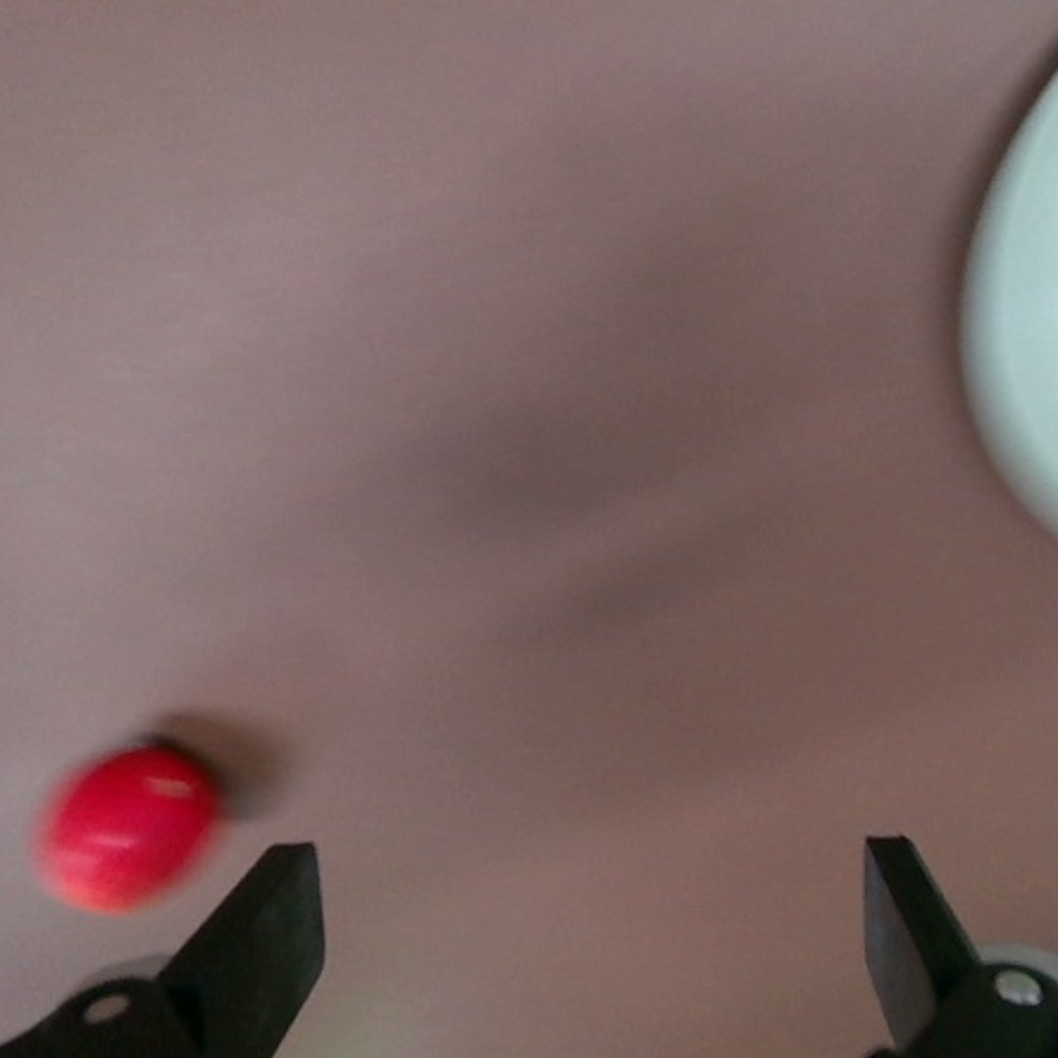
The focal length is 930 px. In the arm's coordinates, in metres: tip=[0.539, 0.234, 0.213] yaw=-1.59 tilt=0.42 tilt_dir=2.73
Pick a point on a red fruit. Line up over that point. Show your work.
Red fruit: at (120, 835)
Where the gripper would land: (712, 413)
Gap right in the picture ≈ -0.263 m
Gap up in the picture ≈ -0.200 m
Picture right, in the arm's axes = (cos(yaw), sin(yaw)) = (cos(-1.59), sin(-1.59)) = (-0.019, -1.000)
Picture up, in the arm's axes = (-sin(yaw), cos(yaw)) = (1.000, -0.019)
Move = gap right × picture right + gap up × picture up = -0.263 × (-0.019, -1.000) + (-0.200) × (1.000, -0.019) = (-0.195, 0.267) m
Target = tip + move = (0.539, 0.234) + (-0.195, 0.267) = (0.344, 0.501) m
Distance to move = √((-0.195)² + 0.267²) = 0.331 m
Lined up to begin with (within 0.02 m)? 0.331 ≥ 0.02, so no
